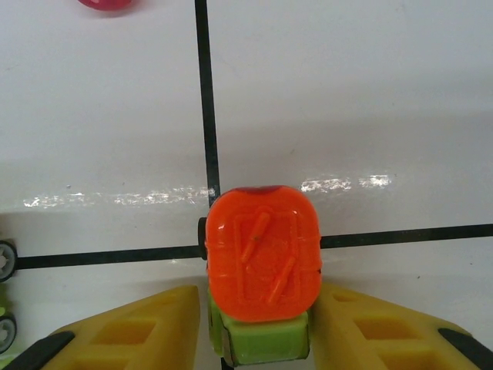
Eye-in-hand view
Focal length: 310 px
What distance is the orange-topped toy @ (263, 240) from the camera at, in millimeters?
About 66 mm from the camera.
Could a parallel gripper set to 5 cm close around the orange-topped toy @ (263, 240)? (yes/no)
Yes.
